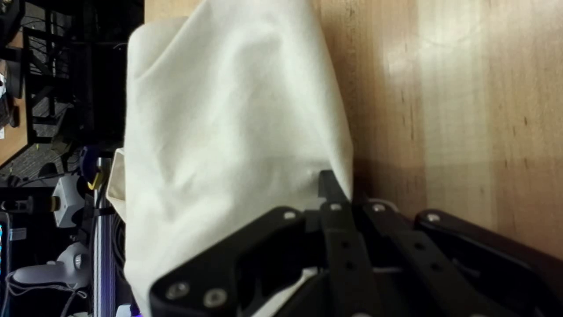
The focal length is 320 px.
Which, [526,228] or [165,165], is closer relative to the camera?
[526,228]

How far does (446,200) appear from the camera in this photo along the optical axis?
0.145 m

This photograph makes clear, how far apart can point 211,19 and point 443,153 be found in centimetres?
14.6

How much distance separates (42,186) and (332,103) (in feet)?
3.057

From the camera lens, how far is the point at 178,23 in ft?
0.687

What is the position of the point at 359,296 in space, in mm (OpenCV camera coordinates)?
(18, 31, 74)

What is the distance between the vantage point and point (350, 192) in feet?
0.467

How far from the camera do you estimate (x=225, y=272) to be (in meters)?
0.089

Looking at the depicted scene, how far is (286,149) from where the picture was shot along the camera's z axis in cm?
17.0

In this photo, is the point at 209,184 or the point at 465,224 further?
the point at 209,184

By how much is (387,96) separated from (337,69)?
0.035m

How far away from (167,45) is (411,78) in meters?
0.148

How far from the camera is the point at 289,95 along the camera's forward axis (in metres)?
0.169

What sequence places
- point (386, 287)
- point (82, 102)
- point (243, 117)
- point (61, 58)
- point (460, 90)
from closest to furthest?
1. point (386, 287)
2. point (460, 90)
3. point (243, 117)
4. point (82, 102)
5. point (61, 58)

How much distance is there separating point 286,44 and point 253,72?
0.024 metres

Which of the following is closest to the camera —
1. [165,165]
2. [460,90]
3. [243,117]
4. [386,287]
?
[386,287]

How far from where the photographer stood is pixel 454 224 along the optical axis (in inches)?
4.54

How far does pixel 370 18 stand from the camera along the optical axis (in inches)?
6.72

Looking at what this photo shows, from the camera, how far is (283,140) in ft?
0.558

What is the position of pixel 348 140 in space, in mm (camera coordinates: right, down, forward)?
(30, -8, 149)

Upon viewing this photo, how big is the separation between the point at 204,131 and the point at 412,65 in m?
0.117

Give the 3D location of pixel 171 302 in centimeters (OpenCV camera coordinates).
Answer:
(-2.7, 3.5, 7.8)
